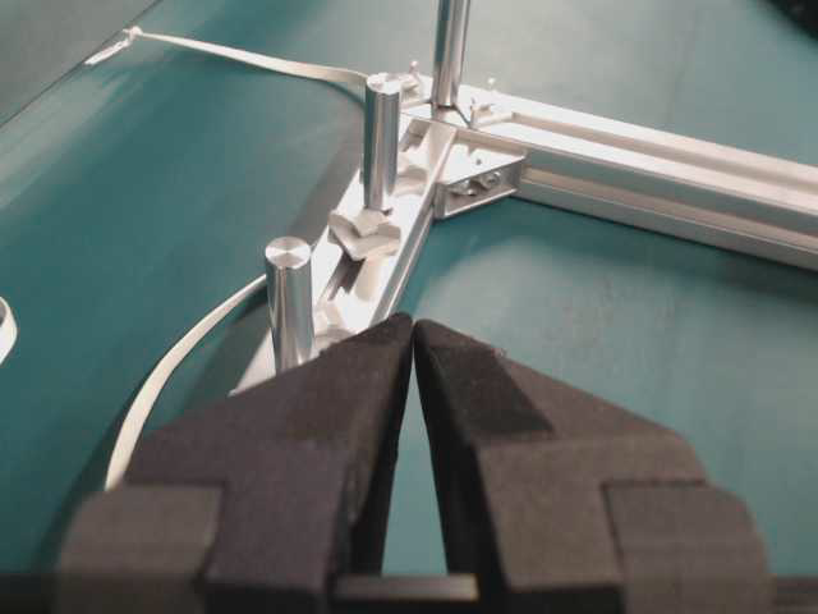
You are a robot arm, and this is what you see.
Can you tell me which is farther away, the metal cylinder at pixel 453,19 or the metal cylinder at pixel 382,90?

The metal cylinder at pixel 453,19.

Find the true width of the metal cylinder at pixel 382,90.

1.1 cm.

